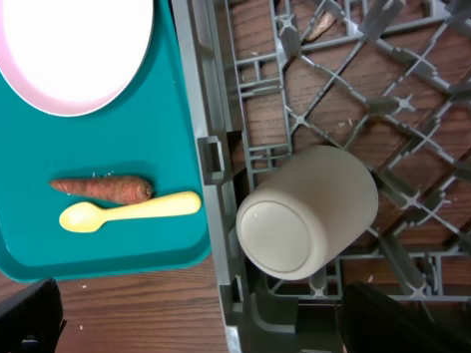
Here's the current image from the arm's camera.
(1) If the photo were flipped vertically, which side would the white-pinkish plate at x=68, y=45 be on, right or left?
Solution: Left
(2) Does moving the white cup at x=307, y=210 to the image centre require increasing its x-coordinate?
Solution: No
